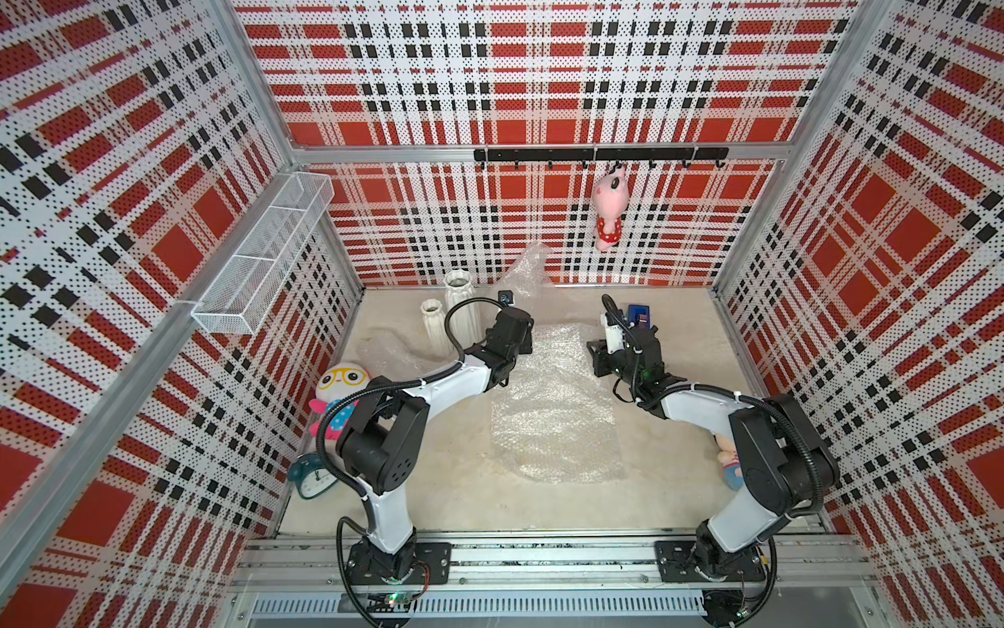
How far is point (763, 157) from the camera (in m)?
0.947
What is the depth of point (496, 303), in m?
0.817
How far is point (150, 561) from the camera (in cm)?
58.1
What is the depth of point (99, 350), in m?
0.515
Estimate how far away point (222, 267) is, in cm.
68.1
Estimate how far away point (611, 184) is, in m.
0.916
